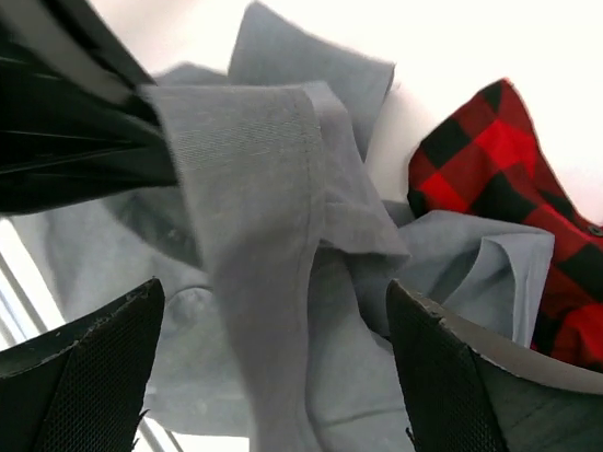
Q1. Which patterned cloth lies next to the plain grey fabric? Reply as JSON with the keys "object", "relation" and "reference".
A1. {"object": "red and black checked cloth", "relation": "next to", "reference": "plain grey fabric"}

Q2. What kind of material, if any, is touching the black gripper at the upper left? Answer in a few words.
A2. Grey fabric

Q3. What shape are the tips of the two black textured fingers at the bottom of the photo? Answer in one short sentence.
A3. The fingertips are rounded.

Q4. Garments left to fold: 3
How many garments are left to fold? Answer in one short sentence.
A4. There are 3 garments left to fold.

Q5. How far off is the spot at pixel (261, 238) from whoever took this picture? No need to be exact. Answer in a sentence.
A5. The spot at pixel (261, 238) sits about 14 centimetres away.

